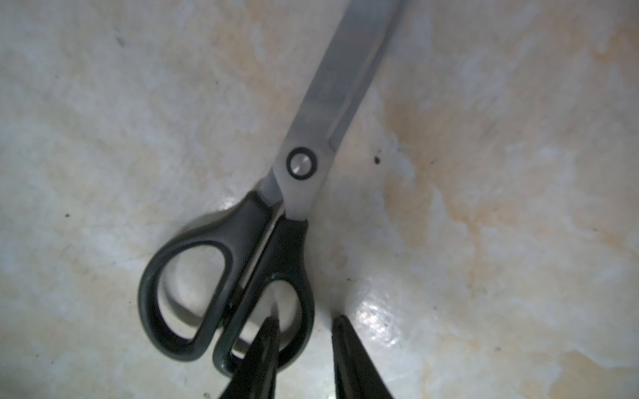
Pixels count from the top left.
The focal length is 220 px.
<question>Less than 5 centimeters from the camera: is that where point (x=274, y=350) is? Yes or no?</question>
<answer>no</answer>
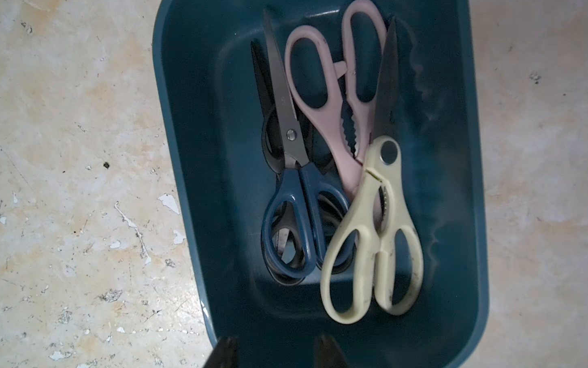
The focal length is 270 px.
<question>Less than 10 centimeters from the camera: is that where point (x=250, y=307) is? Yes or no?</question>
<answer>no</answer>
